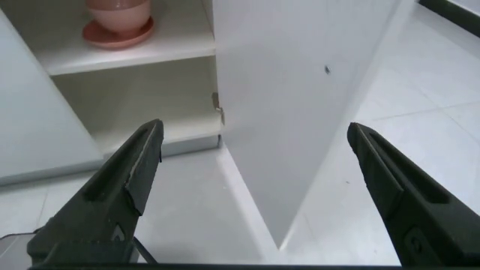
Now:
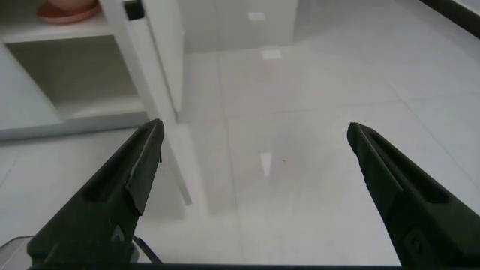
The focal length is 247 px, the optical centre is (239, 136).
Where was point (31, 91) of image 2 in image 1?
[74, 127]
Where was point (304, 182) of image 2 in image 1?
hidden
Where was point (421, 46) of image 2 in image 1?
[441, 49]
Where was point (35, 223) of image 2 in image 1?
out of view
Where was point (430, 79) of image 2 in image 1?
[460, 84]
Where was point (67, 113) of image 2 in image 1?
[107, 146]
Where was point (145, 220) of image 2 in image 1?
hidden
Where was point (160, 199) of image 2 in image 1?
[229, 238]
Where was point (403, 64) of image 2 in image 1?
[429, 69]
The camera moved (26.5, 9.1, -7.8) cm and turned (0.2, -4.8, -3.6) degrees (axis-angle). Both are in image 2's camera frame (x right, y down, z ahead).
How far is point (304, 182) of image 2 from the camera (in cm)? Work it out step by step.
Match in image 1: hidden, so can't triangulate
Depth by eye ~ 82.1 cm
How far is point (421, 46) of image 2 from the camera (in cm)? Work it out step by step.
Match in image 1: (441, 49)
Lens distortion: small
Without the rotation = (441, 49) rotated by (-0.2, 4.8, 3.6) degrees = (484, 58)
Parallax in x = 484 - 421 = 63 px
Pixels from centre = 484 - 239 = 245 px
Depth = (focal length * move right - pixels from centre * move ahead) / parallax = (247 * 26.5 - 245 * (-7.8)) / 63 = (6545.5 - (-1911)) / 63 = 8456.5 / 63 = 134.2 cm
